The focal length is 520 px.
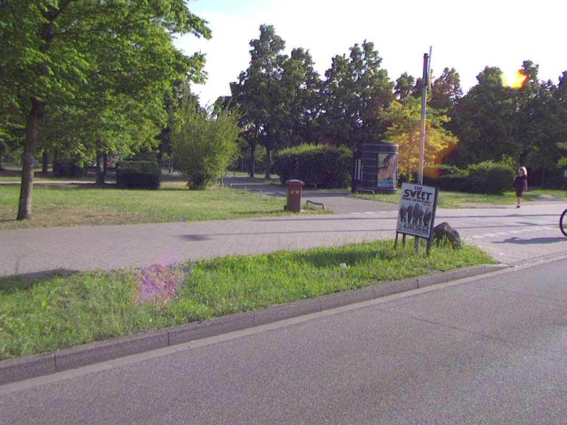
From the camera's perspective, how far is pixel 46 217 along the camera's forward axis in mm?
11195

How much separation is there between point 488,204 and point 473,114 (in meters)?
34.2

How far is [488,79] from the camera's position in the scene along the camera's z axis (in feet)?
181

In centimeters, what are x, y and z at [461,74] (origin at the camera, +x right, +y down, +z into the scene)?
(1833, -1377, 5446)

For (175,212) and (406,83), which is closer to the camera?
(175,212)

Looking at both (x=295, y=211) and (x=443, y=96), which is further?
(x=443, y=96)

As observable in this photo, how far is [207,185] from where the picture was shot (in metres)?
29.5

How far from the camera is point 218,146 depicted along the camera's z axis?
27843mm

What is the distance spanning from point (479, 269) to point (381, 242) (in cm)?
183

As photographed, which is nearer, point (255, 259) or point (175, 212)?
point (255, 259)

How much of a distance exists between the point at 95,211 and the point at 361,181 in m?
17.8

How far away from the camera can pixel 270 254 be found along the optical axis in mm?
7846

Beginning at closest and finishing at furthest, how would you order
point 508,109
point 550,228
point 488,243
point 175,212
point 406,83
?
point 488,243
point 175,212
point 550,228
point 406,83
point 508,109

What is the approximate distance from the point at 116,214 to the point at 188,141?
15.8m

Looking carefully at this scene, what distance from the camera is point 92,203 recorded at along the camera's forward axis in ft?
51.9

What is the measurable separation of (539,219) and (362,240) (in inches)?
387

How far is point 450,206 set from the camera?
20.3 meters

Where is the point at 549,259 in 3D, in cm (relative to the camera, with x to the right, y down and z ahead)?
(494, 82, 1017)

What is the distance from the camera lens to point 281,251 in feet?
26.5

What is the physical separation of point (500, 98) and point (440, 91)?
5.62 metres

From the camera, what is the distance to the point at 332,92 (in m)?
55.9

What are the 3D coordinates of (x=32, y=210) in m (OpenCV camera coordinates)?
(-6.33, -0.04, 12.88)

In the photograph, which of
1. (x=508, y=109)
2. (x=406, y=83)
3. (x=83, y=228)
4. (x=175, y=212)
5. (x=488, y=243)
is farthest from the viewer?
(x=508, y=109)
